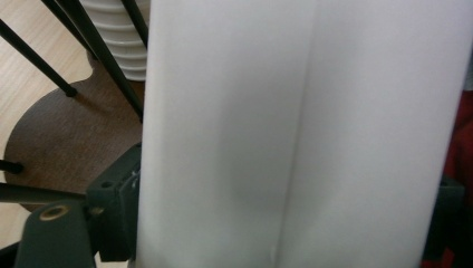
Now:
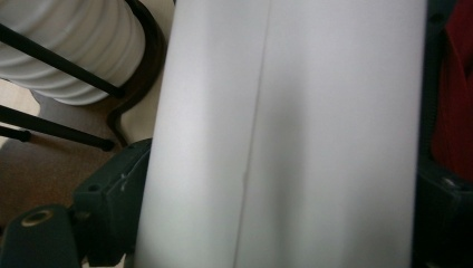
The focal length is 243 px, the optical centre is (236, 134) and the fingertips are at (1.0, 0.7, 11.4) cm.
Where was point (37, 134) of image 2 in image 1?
[83, 93]
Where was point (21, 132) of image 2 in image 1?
[70, 87]
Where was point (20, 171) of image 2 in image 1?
[58, 120]
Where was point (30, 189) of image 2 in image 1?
[63, 138]
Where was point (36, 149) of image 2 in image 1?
[78, 105]
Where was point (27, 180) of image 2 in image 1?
[62, 130]
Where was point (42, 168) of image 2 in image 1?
[80, 123]
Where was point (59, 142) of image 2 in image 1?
[102, 105]
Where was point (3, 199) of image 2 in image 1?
[34, 141]
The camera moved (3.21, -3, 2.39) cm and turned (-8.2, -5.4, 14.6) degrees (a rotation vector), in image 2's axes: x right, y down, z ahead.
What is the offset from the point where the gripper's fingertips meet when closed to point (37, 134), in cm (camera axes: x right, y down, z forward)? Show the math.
In image 1: (83, 93)
Lens distortion: small
Corrected for the turn = (83, 93) rotated by (8.2, 5.4, -14.6) degrees = (101, 96)
Disparity in x = 101 - 37 = 64 px
Pixels from centre = 101 - 236 = -135 px
Depth = (focal length · move right - pixels from centre · move ahead) / disparity = (243 · 3.21 - (-135) · 2.39) / 64 = (780.03 - (-322.65)) / 64 = 1102.68 / 64 = 17.2 cm
Right of the camera ≈ -14.3 cm
Down from the camera ≈ 0.0 cm
Offset = (right, down, depth) - fingertips = (-14.3, 0.0, 17.2) - (1.0, 0.7, 11.4) = (-15.3, -0.7, 5.8) cm
Is that point where the fingertips would close? no
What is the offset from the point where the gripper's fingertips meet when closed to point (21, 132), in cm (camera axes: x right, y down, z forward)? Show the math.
In image 1: (70, 87)
Lens distortion: small
Corrected for the turn = (70, 87) rotated by (8.2, 5.4, -14.6) degrees = (88, 94)
Disparity in x = 88 - 21 = 67 px
Pixels from centre = 88 - 236 = -148 px
Depth = (focal length · move right - pixels from centre · move ahead) / disparity = (243 · 3.21 - (-148) · 2.39) / 67 = (780.03 - (-353.72)) / 67 = 1133.75 / 67 = 16.9 cm
Right of the camera ≈ -15.1 cm
Down from the camera ≈ -0.1 cm
Offset = (right, down, depth) - fingertips = (-15.1, -0.1, 16.9) - (1.0, 0.7, 11.4) = (-16.1, -0.8, 5.5) cm
Is that point where the fingertips would close? no
